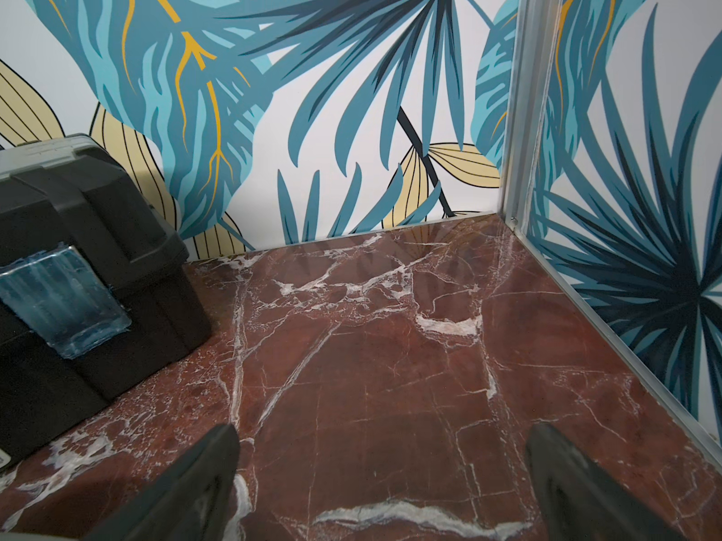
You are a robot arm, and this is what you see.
Q: How far is the black toolbox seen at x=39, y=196 from the end of the gripper fingers?
A: Roughly 10.6 in.
